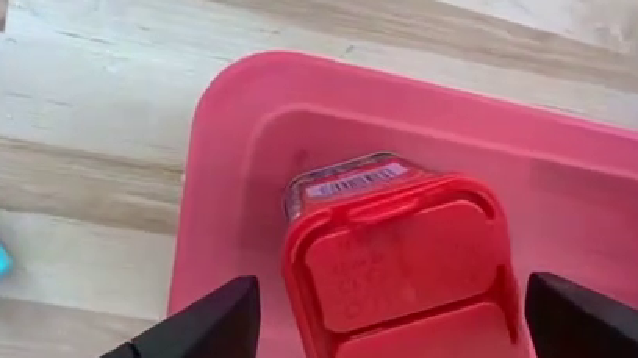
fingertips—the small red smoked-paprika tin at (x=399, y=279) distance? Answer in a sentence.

It's 0.8 cm.

